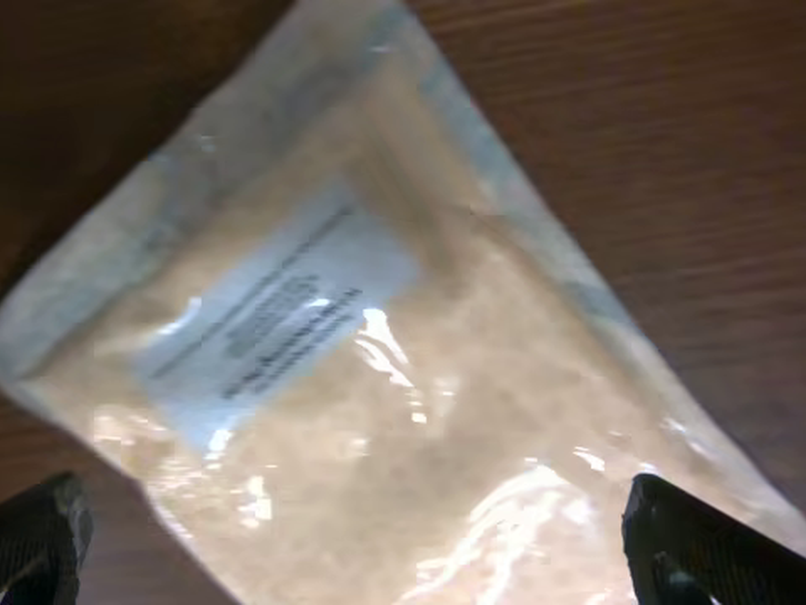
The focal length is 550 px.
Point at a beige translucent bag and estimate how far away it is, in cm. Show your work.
Pixel: (319, 328)
Edge pixels: (206, 563), (588, 265)
Size in the image = √((588 - 206)² + (563 - 265)²) = 484 px
Actual size ≈ 13.9 cm
Depth = focal length · actual size / size in the image = 550 · 13.9 / 484 = 15.8 cm
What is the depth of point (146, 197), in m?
0.143
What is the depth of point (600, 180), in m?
0.149
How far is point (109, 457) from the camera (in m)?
0.155
